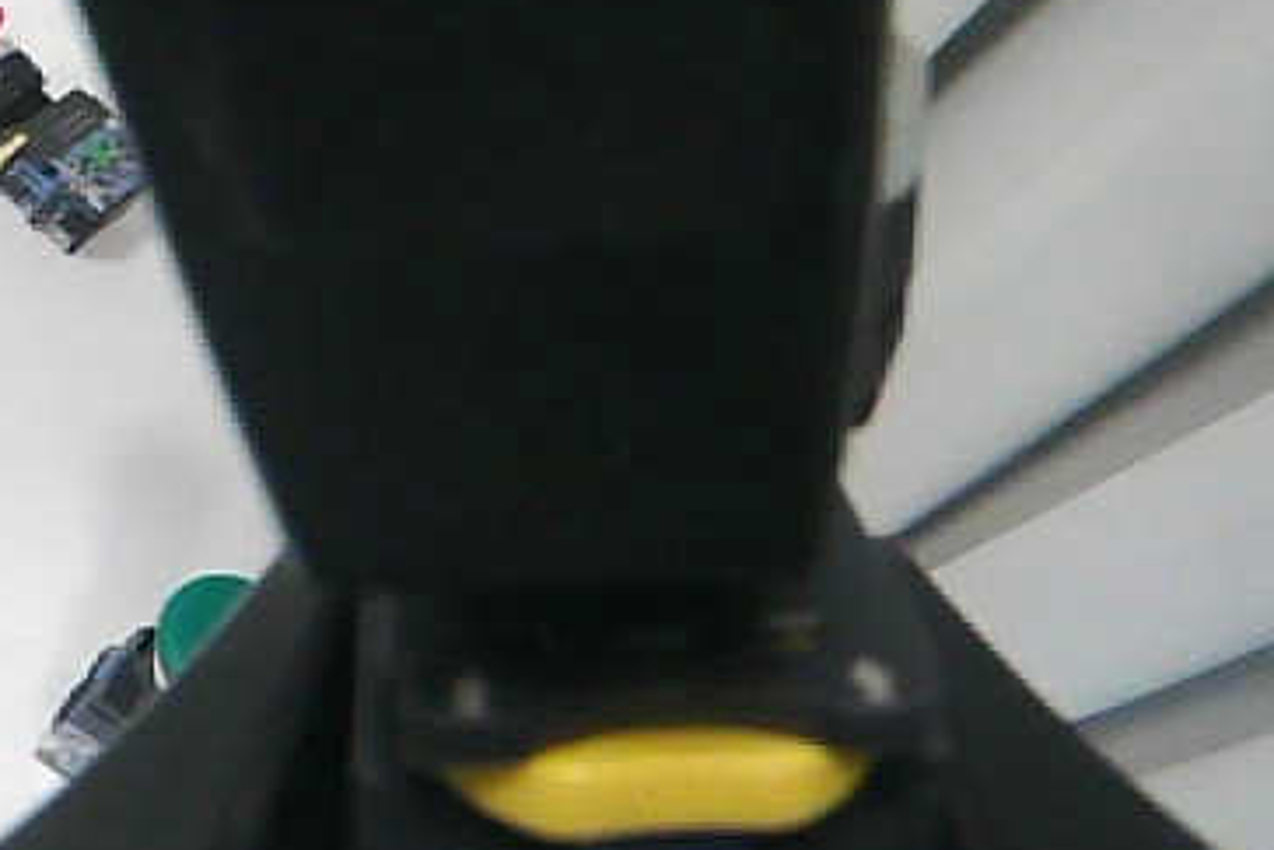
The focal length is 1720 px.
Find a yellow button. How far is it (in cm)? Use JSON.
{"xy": [649, 781], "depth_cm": 8.5}
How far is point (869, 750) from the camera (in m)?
0.085
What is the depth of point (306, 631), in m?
0.096
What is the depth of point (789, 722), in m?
0.088
